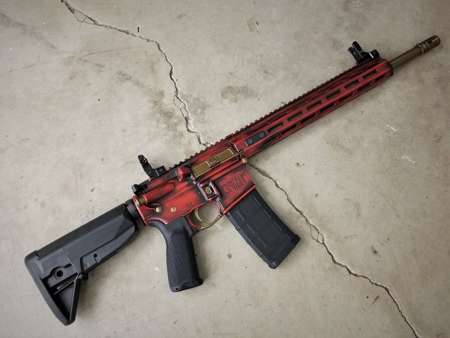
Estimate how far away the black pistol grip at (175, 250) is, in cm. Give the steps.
Endpoints: (156, 220), (179, 291)
True span ≈ 12.0 cm
Span in the image = sqrt((179 - 156)^2 + (291 - 220)^2) = 75 px
Focal length ≈ 340 px
Distance = focal length * true span / span in the image = 340 * 12.0 / 75 = 54.4 cm
